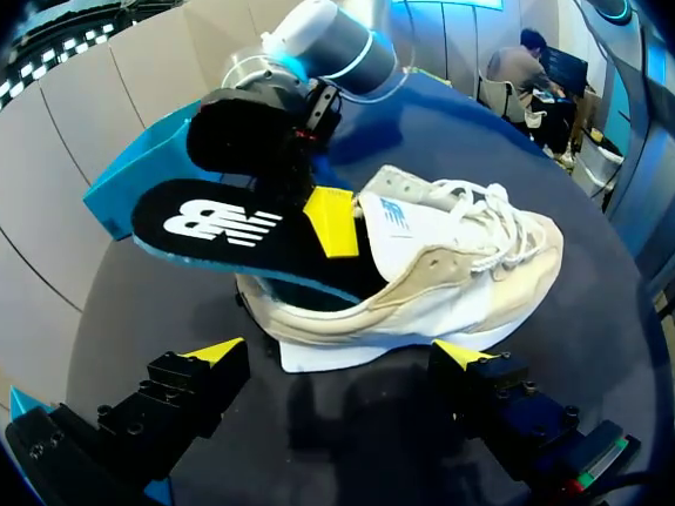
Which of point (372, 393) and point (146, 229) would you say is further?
point (372, 393)

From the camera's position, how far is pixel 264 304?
138mm

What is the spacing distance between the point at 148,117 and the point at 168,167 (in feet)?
7.626

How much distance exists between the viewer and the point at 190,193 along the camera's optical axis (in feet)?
0.359

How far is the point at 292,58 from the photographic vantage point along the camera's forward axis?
21.3cm

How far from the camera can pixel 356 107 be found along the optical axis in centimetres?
54.9

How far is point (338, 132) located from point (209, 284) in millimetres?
376

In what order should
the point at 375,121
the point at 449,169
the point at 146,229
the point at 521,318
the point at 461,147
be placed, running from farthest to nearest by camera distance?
the point at 375,121, the point at 461,147, the point at 449,169, the point at 521,318, the point at 146,229

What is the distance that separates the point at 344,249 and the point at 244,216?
0.055 m

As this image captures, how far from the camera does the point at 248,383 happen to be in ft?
0.635

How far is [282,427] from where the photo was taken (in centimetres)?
16.5

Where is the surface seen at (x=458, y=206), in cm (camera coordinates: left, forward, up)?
(-8.5, 15.9, 3.3)

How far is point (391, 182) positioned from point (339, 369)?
15.2 centimetres

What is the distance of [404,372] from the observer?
180 mm

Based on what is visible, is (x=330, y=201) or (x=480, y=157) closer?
(x=330, y=201)

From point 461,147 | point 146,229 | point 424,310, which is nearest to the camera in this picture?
point 146,229

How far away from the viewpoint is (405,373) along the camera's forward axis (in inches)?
7.07

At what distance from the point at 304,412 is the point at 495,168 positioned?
410 millimetres

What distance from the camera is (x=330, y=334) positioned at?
0.447 ft

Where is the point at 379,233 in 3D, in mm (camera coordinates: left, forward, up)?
(-23, 134, 11)

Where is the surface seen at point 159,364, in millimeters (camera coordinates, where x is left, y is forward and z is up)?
(61, 62, -38)

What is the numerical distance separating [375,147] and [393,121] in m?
0.125
